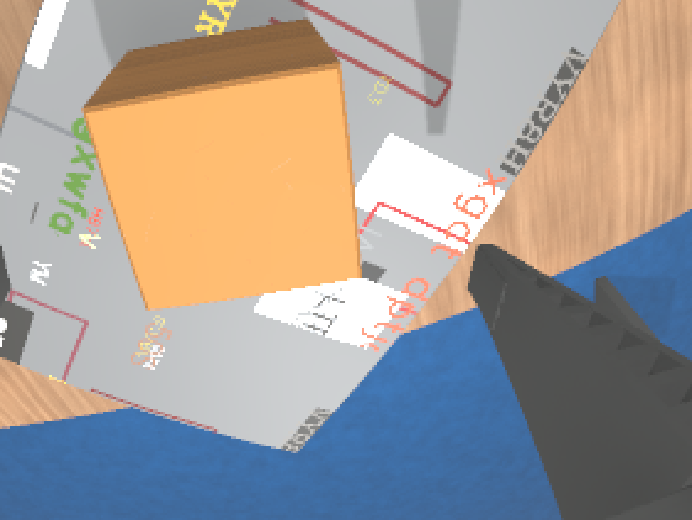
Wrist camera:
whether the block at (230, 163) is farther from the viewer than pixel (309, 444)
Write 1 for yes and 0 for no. 0
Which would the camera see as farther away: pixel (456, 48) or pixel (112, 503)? pixel (112, 503)
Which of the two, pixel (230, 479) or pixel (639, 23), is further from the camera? pixel (230, 479)
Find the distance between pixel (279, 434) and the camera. 18.9cm
